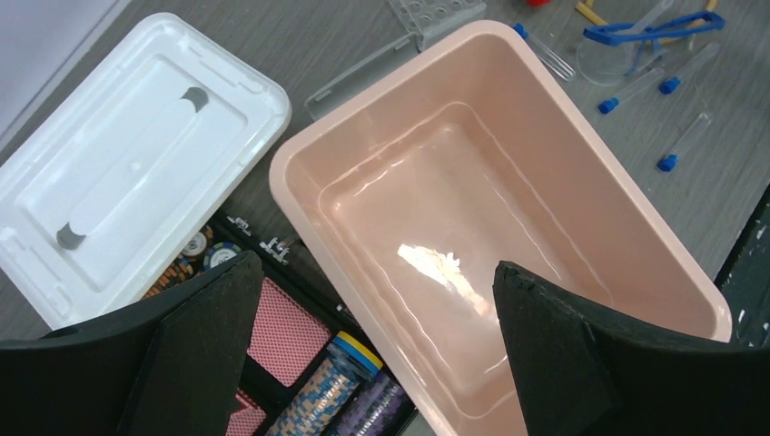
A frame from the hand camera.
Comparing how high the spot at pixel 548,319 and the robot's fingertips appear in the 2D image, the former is lower.
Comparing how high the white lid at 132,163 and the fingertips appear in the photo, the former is higher.
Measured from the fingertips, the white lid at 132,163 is 355 millimetres away.
